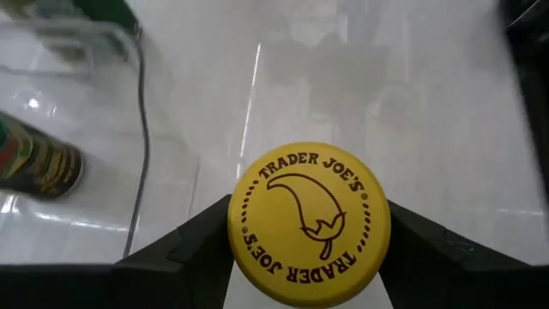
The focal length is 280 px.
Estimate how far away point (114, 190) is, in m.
0.218
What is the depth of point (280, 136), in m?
0.228
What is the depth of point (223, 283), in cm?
8.4
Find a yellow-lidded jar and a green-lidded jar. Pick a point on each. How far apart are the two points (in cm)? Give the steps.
Yellow-lidded jar: pixel (310, 217), depth ≈ 7.9 cm
Green-lidded jar: pixel (40, 161), depth ≈ 18.6 cm
Offset in the image plane ≈ 17.0 cm
Depth offset = 18.6 − 7.9 = 10.7 cm
Straight-line distance = √(offset in the image plane² + depth offset²) = √(17.0² + 10.7²) = 20.1 cm
